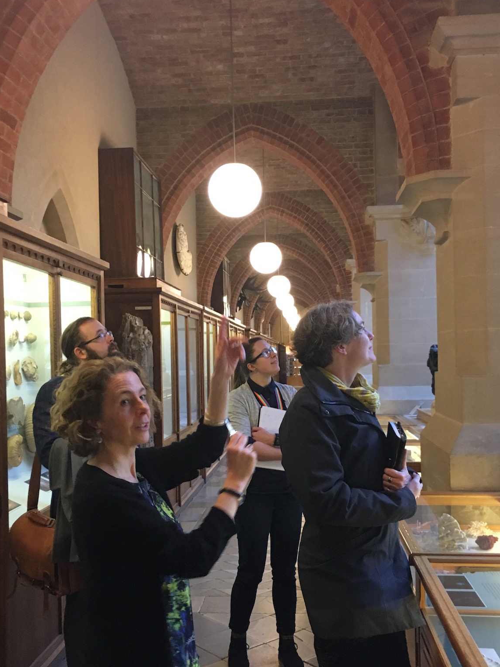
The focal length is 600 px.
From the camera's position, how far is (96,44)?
24.5 feet

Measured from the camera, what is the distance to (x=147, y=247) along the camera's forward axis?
8.38 m

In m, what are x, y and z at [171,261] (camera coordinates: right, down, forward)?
(-1.41, -1.28, 10.76)

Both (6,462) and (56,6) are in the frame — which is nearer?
(6,462)

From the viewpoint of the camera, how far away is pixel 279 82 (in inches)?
364

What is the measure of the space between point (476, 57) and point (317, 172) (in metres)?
6.94

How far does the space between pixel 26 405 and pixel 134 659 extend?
2.20 m

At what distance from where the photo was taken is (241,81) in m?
9.11

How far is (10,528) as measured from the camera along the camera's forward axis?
2579mm

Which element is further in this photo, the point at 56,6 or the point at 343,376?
the point at 56,6

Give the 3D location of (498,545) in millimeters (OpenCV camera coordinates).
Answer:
(896, 763, 2135)

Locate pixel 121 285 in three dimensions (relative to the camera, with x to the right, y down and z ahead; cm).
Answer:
(-124, -46, 581)

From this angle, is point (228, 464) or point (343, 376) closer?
point (228, 464)

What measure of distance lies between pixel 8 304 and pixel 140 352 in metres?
2.53

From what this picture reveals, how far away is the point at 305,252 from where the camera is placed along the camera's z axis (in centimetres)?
1975

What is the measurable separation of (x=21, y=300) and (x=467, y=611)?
8.40 feet

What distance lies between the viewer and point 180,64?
342 inches

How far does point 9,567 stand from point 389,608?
5.80 feet

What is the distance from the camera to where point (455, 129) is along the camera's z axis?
360 cm

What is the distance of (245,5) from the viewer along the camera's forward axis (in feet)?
24.5

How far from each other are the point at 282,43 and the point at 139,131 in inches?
107

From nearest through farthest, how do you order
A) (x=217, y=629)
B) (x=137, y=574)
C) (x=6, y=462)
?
(x=137, y=574), (x=6, y=462), (x=217, y=629)

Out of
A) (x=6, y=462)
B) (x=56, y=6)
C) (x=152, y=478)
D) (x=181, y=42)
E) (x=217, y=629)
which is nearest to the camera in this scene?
(x=152, y=478)
